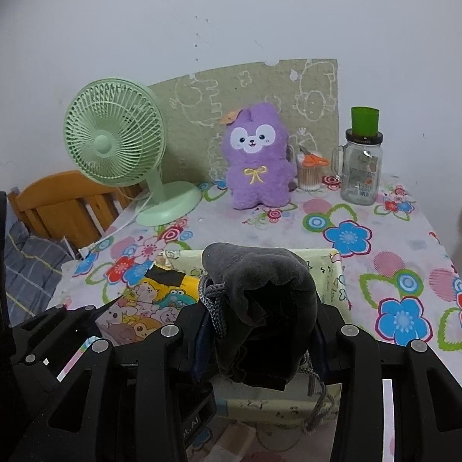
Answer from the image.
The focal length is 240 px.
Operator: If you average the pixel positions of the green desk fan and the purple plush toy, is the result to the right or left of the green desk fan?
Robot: right
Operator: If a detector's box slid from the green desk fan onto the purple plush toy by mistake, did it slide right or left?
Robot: right
